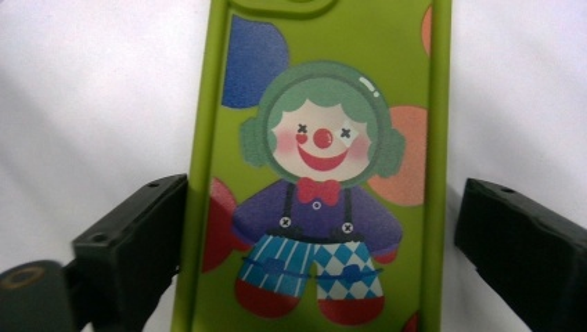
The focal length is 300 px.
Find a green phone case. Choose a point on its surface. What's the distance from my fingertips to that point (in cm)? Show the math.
Where the fingertips would meet: at (317, 183), depth ≈ 11.2 cm
Green phone case: at (326, 181), depth ≈ 8.9 cm
Forward = object depth − fingertip depth = 8.9 − 11.2 = -2.3 cm
Right of the fingertips ≈ 0.1 cm
Down from the fingertips ≈ -0.2 cm
Straight-line distance = √(forward² + right² + down²) = √((-2.3)² + 0.1² + (-0.2)²) = 2.3 cm
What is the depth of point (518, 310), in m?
0.067
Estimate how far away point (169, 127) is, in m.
0.103
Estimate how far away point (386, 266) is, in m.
0.086
